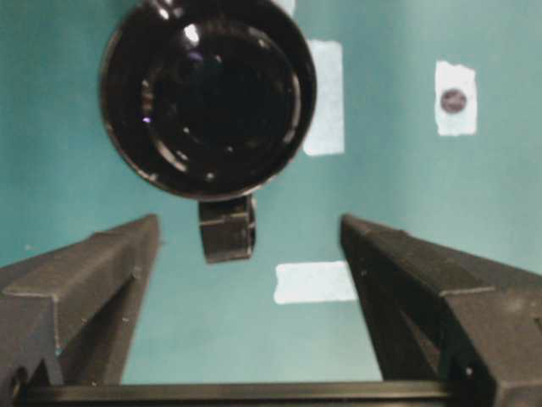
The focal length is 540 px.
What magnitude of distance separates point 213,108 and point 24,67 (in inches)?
3.54

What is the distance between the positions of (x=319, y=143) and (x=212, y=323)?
9.4cm

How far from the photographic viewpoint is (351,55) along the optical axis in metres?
0.233

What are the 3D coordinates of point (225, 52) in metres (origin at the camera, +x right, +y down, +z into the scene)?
(-0.015, -0.061, 0.223)

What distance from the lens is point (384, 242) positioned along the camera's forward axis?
0.401 ft

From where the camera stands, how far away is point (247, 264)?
0.242m

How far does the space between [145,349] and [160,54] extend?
0.432ft

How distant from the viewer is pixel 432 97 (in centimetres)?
23.3

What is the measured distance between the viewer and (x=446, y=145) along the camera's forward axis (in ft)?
0.767

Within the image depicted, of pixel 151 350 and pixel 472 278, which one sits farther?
pixel 151 350

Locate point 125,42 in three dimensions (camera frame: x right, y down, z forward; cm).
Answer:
(-4.6, -5.3, 18.2)

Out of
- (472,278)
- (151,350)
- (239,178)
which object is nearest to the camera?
(472,278)

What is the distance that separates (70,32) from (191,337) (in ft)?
0.483

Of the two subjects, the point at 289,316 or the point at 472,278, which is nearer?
the point at 472,278

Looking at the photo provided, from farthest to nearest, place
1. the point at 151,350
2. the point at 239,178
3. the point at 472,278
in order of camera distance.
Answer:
1. the point at 151,350
2. the point at 239,178
3. the point at 472,278

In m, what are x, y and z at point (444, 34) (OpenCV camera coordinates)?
(0.078, -0.071, 0.230)

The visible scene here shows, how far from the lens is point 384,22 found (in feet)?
0.759

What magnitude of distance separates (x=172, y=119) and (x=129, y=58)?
39 millimetres

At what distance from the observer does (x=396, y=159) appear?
235 mm

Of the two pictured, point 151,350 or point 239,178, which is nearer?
point 239,178

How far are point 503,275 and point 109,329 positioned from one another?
86 millimetres

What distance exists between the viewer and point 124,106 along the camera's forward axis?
19.5cm

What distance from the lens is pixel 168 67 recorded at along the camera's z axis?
8.71 inches
